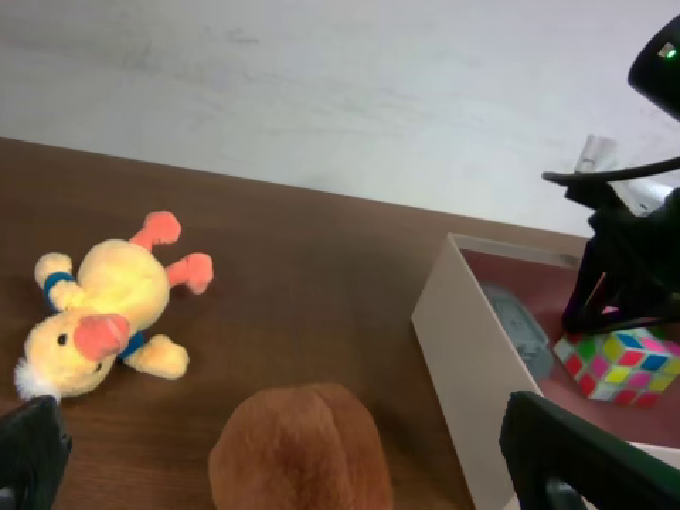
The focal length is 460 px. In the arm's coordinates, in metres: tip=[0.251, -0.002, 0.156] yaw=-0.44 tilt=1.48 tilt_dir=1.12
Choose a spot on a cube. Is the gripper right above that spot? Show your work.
Cube: at (622, 363)
Where the gripper would land: below the picture
Error right in the picture ≈ 0.280 m
Error up in the picture ≈ 0.190 m
Picture right, in the arm's axes = (cos(yaw), sin(yaw)) = (cos(-0.44), sin(-0.44)) = (0.905, -0.426)
Picture up, in the arm's axes = (-sin(yaw), cos(yaw)) = (0.426, 0.905)
Move = error right * picture right + error up * picture up = 0.280 * (0.905, -0.426) + 0.190 * (0.426, 0.905) = (0.334, 0.053) m
New position = tip + move = (0.251, -0.002) + (0.334, 0.053) = (0.585, 0.051) m
Distance to move = sqrt(0.334^2 + 0.053^2) = 0.338 m
Lined up (within 0.02 m)? 0.338 >= 0.02, so no
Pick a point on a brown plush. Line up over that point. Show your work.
Brown plush: at (295, 459)
Where the gripper would land: below the picture
Error right in the picture ≈ 0.020 m
Error up in the picture ≈ 0.053 m
Picture right, in the arm's axes = (cos(yaw), sin(yaw)) = (cos(-0.44), sin(-0.44)) = (0.905, -0.426)
Picture up, in the arm's axes = (-sin(yaw), cos(yaw)) = (0.426, 0.905)
Move = error right * picture right + error up * picture up = 0.020 * (0.905, -0.426) + 0.053 * (0.426, 0.905) = (0.041, 0.039) m
New position = tip + move = (0.251, -0.002) + (0.041, 0.039) = (0.292, 0.037) m
Distance to move = sqrt(0.041^2 + 0.039^2) = 0.057 m
Lined up to begin with (within 0.02 m)? 0.057 >= 0.02, so no
